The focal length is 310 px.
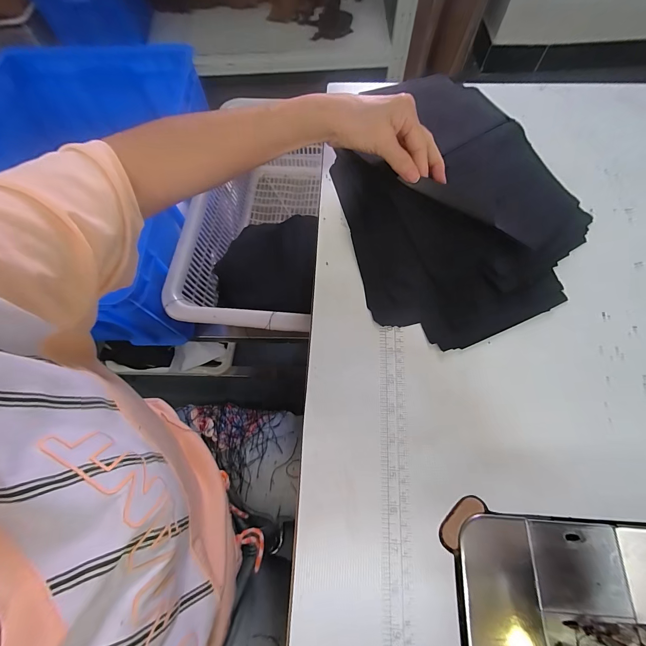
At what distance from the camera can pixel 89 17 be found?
4.119ft

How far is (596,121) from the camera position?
0.384 metres

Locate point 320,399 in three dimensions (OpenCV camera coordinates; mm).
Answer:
(-2, 69, 280)

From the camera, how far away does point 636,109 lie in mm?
391

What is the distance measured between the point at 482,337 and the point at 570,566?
0.593ft

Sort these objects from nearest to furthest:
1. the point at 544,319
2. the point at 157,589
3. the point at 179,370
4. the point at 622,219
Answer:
the point at 157,589, the point at 544,319, the point at 622,219, the point at 179,370

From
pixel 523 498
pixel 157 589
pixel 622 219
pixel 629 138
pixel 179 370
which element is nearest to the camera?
pixel 157 589

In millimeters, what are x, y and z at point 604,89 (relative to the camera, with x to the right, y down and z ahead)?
(369, -306, 405)

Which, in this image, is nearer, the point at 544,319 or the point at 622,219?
the point at 544,319

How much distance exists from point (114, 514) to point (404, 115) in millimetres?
375

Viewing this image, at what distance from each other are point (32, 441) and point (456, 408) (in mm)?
296

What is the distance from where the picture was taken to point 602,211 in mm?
340

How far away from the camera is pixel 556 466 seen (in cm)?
25.4

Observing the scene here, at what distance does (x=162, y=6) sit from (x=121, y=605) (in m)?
2.194

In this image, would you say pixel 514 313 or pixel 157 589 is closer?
pixel 157 589

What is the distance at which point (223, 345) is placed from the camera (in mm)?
919

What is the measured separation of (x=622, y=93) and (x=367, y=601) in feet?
2.091

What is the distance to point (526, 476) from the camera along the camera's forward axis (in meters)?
0.251

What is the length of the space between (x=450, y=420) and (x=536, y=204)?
0.245 metres

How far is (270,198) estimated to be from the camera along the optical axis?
670 mm

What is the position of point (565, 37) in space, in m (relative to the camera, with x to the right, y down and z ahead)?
(1.121, -1.323, 1.431)

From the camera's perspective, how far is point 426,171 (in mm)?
319

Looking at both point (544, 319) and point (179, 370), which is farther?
point (179, 370)
